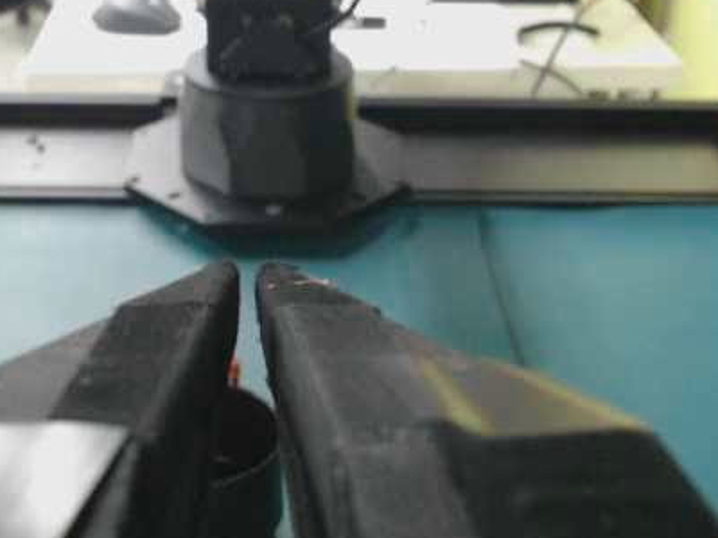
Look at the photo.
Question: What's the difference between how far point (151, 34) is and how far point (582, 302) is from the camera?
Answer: about 47.6 centimeters

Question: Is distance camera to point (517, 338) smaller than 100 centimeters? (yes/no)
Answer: yes

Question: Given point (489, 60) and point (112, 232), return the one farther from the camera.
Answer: point (489, 60)

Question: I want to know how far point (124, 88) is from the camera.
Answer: about 109.3 centimeters

